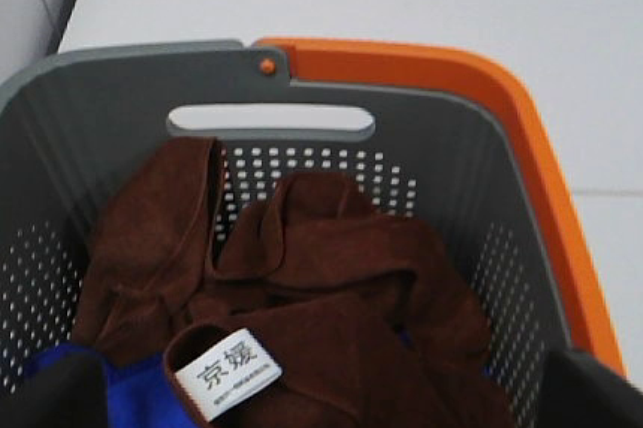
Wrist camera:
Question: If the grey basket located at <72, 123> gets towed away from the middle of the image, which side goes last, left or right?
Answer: Right.

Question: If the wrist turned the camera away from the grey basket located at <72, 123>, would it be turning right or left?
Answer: Right.

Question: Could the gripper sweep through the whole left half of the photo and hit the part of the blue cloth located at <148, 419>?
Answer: Yes.

